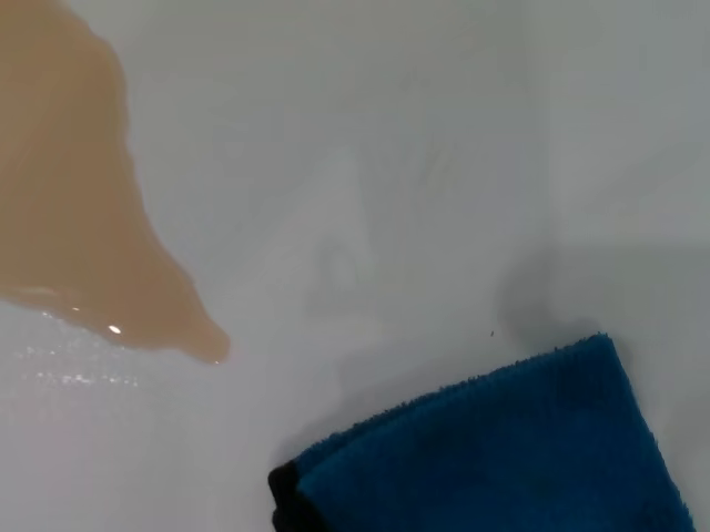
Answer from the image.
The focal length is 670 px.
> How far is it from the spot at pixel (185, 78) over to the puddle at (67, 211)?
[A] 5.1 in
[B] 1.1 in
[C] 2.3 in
[C] 2.3 in
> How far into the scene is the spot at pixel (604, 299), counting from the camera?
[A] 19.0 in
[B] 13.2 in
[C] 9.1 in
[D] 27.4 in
[C] 9.1 in
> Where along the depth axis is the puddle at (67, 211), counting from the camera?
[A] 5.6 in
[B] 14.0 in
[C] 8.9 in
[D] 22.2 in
[C] 8.9 in
